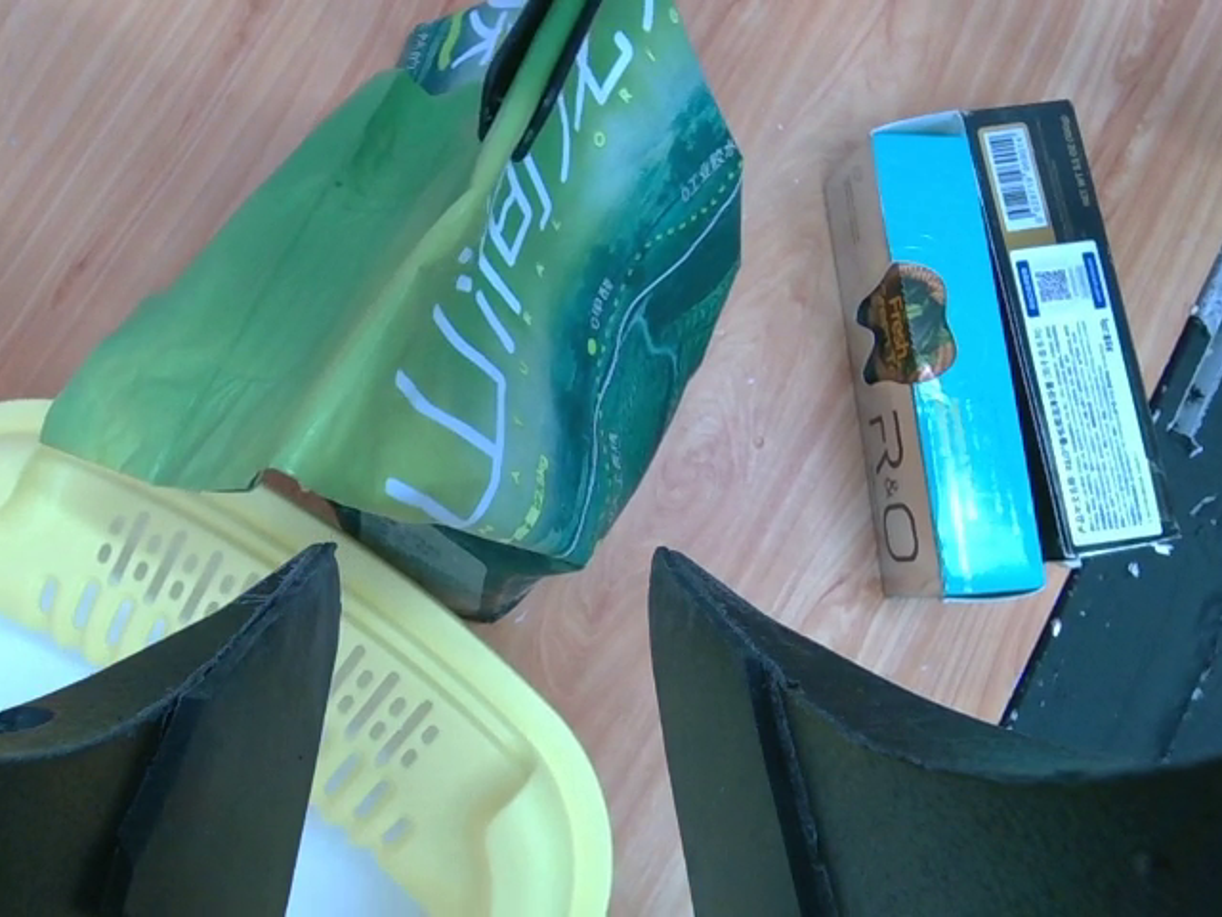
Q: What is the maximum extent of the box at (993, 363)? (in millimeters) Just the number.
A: 191
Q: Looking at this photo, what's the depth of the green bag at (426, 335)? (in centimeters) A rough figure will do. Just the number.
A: 16
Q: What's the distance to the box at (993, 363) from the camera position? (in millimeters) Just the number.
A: 316
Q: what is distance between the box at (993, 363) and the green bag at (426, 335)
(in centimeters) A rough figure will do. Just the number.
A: 26
